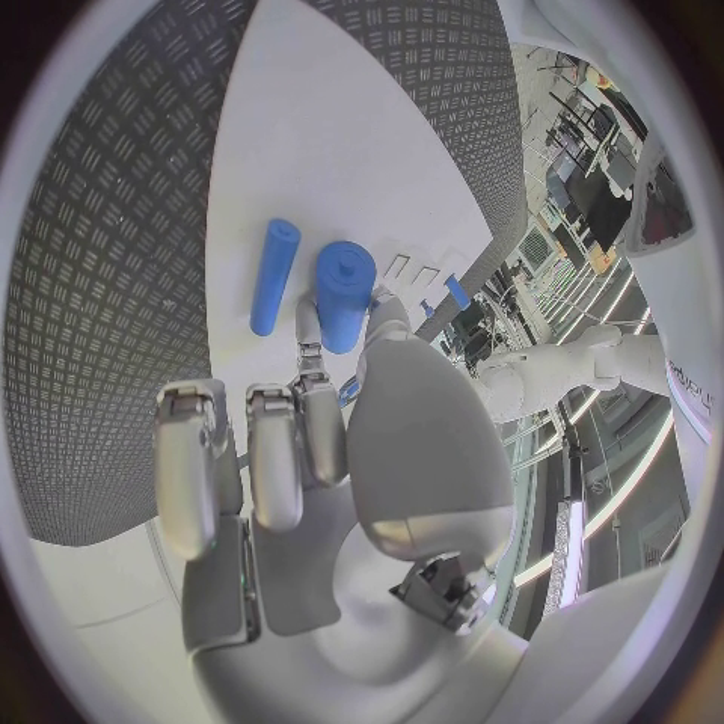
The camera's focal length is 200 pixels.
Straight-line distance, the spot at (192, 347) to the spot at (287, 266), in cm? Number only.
7.2
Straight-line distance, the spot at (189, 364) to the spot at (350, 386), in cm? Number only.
26.8
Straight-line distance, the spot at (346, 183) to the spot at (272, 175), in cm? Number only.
3.6
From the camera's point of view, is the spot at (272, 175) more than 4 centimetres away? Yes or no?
Yes
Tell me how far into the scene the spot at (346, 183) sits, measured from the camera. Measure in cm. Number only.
8.2
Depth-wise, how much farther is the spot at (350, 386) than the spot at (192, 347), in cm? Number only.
25.5
